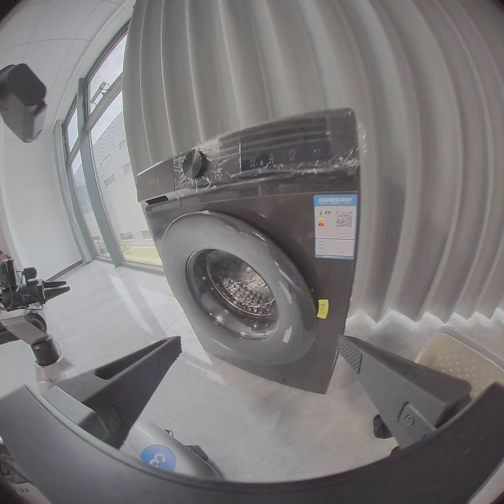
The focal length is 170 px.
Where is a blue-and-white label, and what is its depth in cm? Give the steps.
Position in the image: (336, 225)
Edges: (314, 226), (356, 226)
Apparent size = 356 - 314 = 42 px
Physical size: about 6.7 cm
Depth = focal length * physical size / apparent size = 170 * 6.7 / 42 = 27.1 cm
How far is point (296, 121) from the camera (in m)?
0.22
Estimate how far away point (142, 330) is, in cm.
94.3
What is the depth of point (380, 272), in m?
0.68
